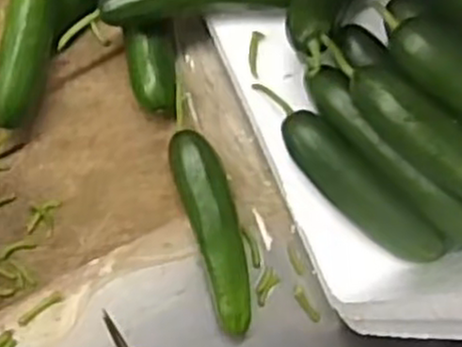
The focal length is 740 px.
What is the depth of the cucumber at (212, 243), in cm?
46.3
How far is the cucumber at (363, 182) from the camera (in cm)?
44.5
